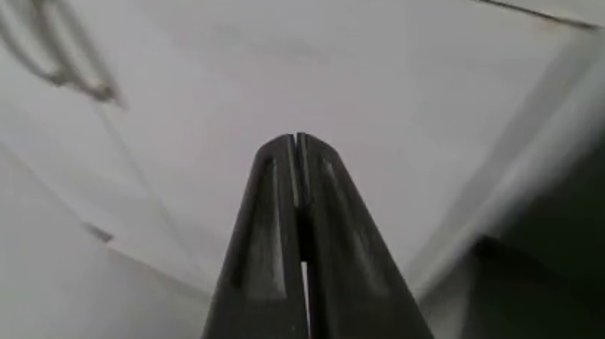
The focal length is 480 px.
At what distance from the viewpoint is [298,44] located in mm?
266

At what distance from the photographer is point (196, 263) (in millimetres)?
846

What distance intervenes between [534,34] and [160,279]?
979 millimetres

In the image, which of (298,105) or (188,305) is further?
(188,305)

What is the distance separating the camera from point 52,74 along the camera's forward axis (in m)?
0.408

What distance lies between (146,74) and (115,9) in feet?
0.205

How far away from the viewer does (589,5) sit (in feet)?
0.646

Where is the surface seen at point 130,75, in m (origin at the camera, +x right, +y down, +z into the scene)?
(-0.131, -0.072, 0.364)

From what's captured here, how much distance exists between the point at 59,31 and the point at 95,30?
4.0cm

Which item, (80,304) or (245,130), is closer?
(245,130)

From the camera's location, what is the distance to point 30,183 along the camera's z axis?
1.159 m

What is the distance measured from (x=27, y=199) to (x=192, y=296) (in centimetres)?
49.2

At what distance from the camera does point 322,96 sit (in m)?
0.298

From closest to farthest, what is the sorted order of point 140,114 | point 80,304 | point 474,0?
point 474,0
point 140,114
point 80,304

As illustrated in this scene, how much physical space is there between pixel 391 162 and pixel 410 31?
0.391 ft

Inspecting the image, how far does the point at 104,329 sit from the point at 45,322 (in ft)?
0.447

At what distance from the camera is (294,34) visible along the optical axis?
0.260 metres

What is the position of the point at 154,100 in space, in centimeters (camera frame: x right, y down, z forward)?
(-11.9, -5.5, 38.5)

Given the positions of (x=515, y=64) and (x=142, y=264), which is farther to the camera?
(x=142, y=264)

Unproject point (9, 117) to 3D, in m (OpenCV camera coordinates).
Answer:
(-0.352, -0.063, 0.559)

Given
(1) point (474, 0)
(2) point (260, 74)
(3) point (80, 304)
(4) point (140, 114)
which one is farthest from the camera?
(3) point (80, 304)

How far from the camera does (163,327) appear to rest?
1007 mm

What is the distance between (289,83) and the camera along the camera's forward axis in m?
0.297
